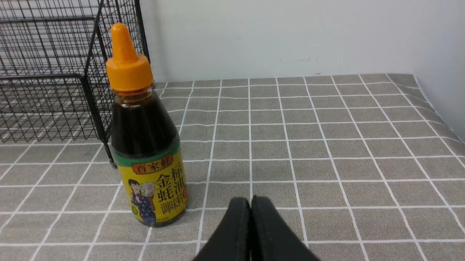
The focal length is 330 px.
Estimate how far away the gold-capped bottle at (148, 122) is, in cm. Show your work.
Physical size ≈ 4.7 cm
Endpoints: (112, 130), (170, 118)
Size in the image = √((170 − 112)² + (130 − 118)²) = 59 px
Depth = focal length × physical size ÷ size in the image = 330 × 4.7 ÷ 59 = 26.3 cm
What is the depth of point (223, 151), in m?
0.42
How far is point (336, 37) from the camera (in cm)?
55.8
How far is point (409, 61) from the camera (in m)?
0.58
